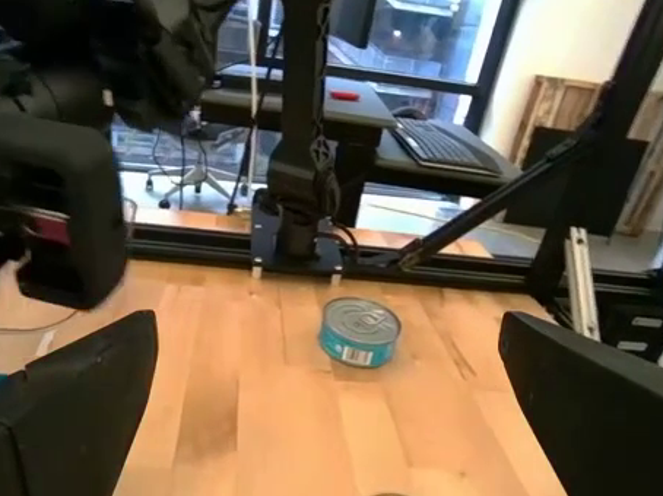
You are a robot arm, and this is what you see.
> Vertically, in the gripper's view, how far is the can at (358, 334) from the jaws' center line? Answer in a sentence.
Shift 7.9 inches down to line up.
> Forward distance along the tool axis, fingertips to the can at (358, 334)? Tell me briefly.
Roughly 13.6 inches.
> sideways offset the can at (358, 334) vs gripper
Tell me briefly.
2.8 inches right, more or less.
